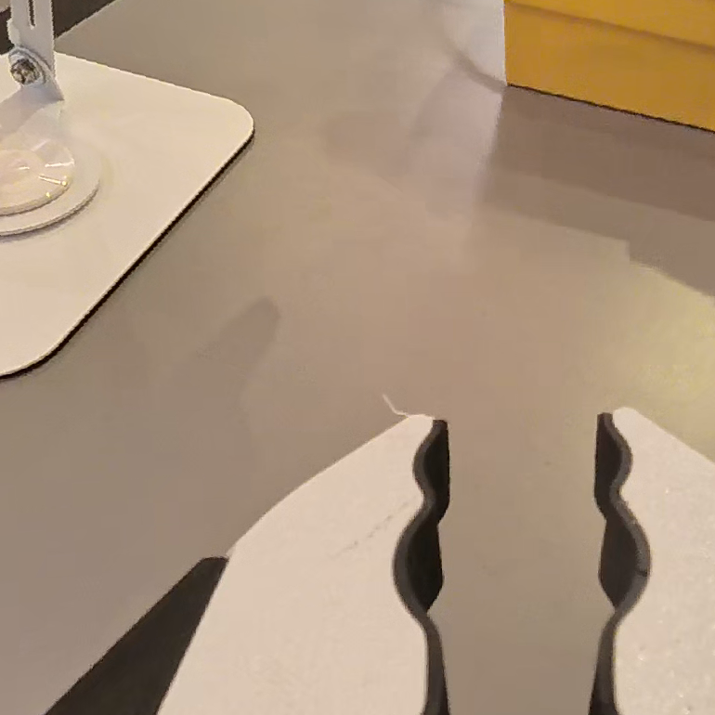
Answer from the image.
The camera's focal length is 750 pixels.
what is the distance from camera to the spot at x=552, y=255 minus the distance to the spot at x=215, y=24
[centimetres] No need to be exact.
-17
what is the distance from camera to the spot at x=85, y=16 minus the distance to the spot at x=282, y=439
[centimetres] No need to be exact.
25
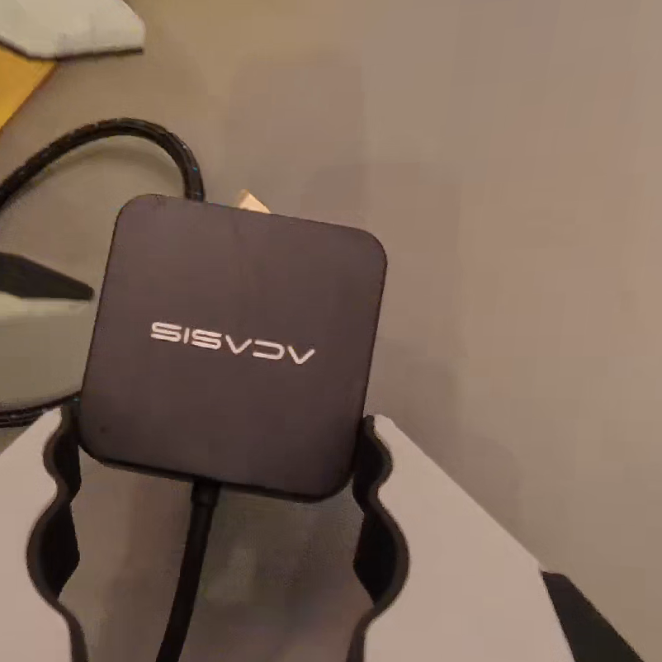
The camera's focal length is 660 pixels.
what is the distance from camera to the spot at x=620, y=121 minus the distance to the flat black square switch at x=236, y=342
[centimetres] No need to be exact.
8
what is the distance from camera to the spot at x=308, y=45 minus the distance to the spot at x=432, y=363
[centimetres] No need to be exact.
8
